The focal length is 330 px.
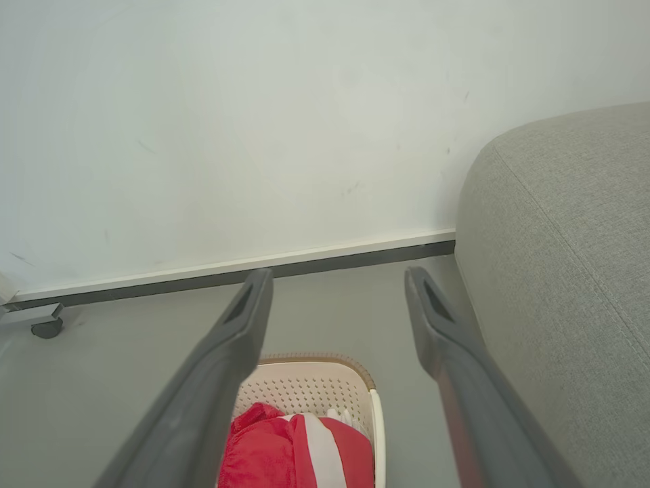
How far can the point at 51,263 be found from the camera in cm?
83.4

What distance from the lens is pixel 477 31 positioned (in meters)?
0.504

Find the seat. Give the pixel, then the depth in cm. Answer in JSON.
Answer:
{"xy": [634, 257], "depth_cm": 23.7}

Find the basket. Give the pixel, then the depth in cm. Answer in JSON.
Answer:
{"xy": [323, 385], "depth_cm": 48.3}

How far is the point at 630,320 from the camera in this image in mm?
213

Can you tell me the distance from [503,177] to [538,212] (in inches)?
3.63

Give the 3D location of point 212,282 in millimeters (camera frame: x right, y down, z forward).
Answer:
(-276, 97, 838)

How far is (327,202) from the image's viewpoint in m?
0.691

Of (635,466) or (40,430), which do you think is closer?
(635,466)

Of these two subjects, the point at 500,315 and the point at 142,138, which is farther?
the point at 142,138

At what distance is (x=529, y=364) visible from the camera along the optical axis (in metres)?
0.295

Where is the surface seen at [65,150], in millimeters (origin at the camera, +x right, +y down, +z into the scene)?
(-491, -176, 663)

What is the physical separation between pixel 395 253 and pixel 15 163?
794mm

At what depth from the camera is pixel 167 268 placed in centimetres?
82.1

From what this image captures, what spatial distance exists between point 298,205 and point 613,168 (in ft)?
1.703

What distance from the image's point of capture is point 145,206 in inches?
28.49

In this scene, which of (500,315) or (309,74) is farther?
(309,74)

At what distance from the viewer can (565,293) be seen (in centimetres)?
26.6

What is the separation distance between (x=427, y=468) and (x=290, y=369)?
0.240 meters
